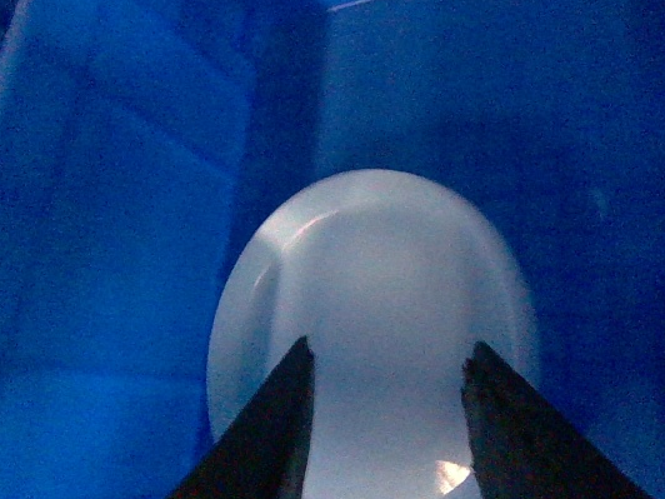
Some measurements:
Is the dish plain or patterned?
The dish looks plain, with no printed pattern.
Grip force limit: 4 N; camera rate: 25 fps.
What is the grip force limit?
4 N
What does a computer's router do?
Passes data between networks
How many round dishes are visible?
There is one round dish visible.
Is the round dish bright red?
No, the round dish is white or pale grey.
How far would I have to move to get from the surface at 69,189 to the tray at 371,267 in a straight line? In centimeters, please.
15.7 centimetres
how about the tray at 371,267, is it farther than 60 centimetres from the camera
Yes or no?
no
